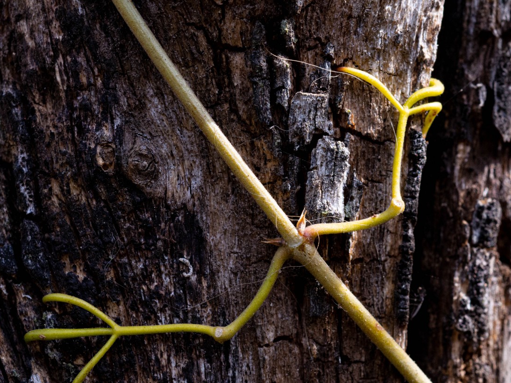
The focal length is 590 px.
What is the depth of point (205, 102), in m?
0.070
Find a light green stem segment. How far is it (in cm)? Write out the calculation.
Position in the image: (148, 328)
Edges: (24, 339), (269, 290)
Span in pixels = sqrt((269 - 24)**2 + (339 - 290)**2) = 250 px
Real span ~ 2.9 cm
Depth = focal length * real span / span in pixels = 590 * 2.9 / 250 = 6.8 cm
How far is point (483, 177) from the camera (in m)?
0.084
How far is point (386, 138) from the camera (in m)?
0.073
